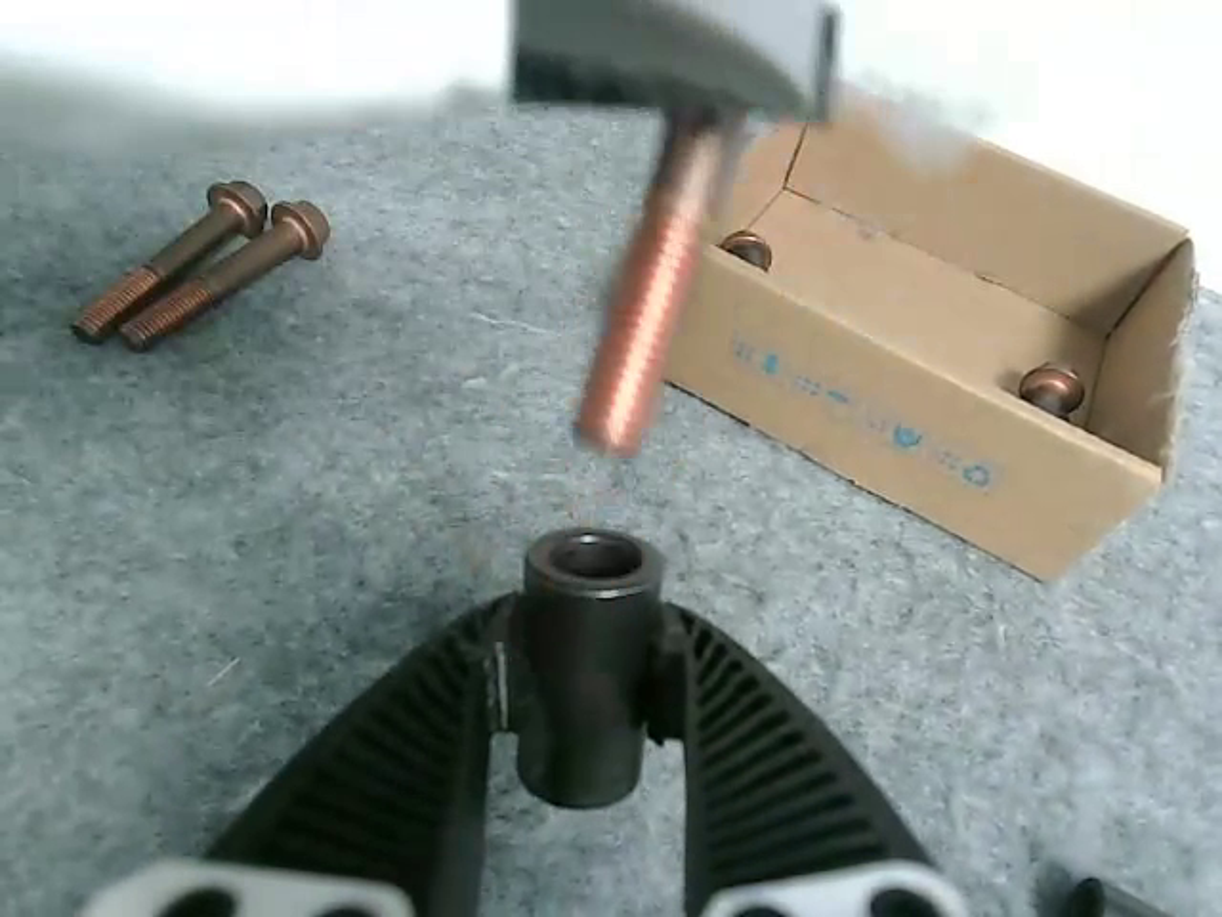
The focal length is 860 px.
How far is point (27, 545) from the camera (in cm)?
20.0
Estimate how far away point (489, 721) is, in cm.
10.7
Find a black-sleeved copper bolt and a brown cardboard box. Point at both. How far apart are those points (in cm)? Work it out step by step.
Black-sleeved copper bolt: pixel (235, 201), depth ≈ 27.8 cm
Brown cardboard box: pixel (919, 287), depth ≈ 35.0 cm
Difference in the image plane ≈ 24.4 cm
Depth difference = 35.0 − 27.8 = 7.2 cm
Straight-line distance = √(difference in the image plane² + depth difference²) = √(24.4² + 7.2²) = 25.4 cm
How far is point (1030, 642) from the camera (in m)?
0.241
